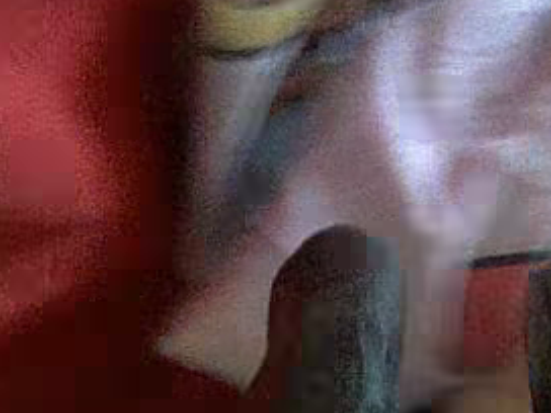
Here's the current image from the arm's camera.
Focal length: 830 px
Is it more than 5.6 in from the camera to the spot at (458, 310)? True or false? true
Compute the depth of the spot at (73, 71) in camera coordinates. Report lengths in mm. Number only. 218
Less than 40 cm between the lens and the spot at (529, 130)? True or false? true
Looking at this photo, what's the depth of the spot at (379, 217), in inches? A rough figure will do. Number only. 10
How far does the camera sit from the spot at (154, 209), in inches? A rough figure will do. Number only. 10
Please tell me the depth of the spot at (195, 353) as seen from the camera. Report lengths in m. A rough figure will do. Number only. 0.26
